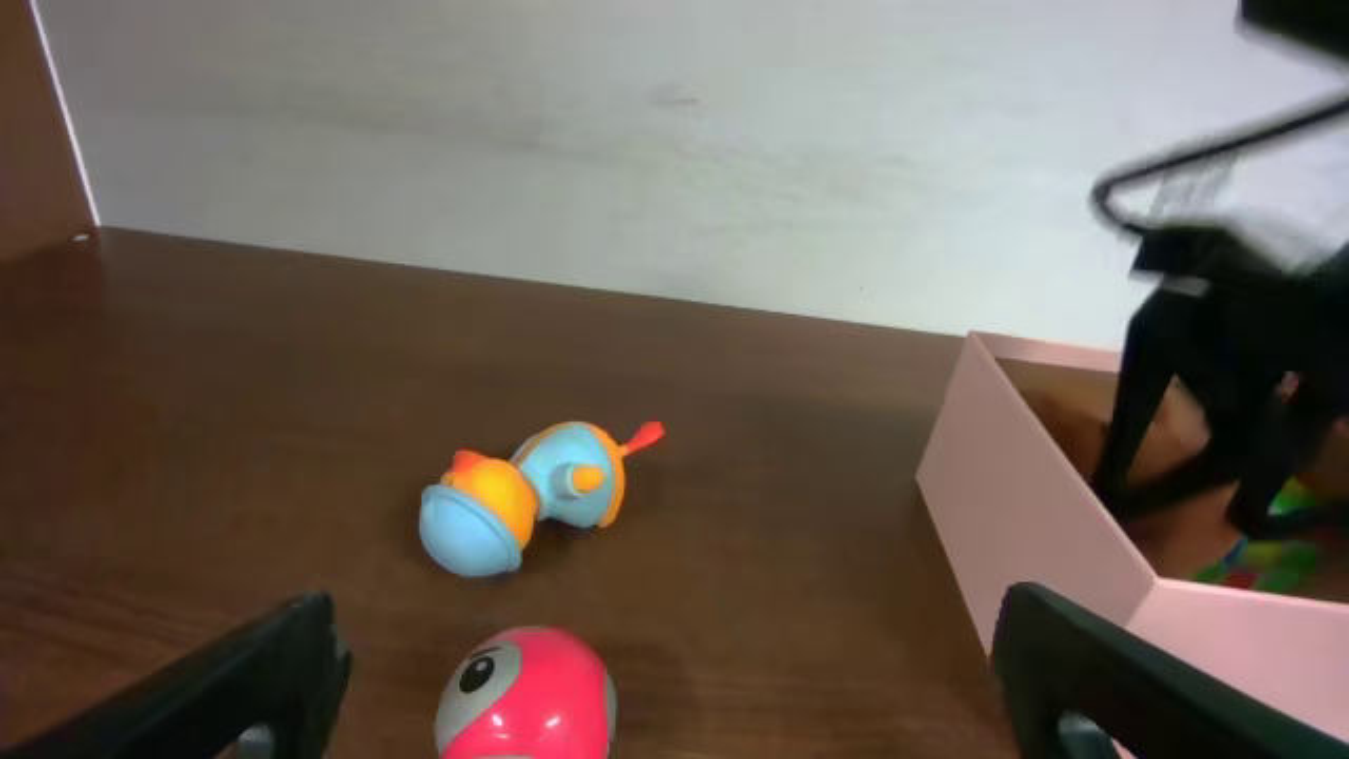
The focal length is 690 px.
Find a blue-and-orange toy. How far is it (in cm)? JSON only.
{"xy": [559, 483], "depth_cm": 32.9}
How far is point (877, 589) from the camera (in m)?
0.342
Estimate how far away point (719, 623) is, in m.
0.314
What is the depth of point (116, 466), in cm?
35.7
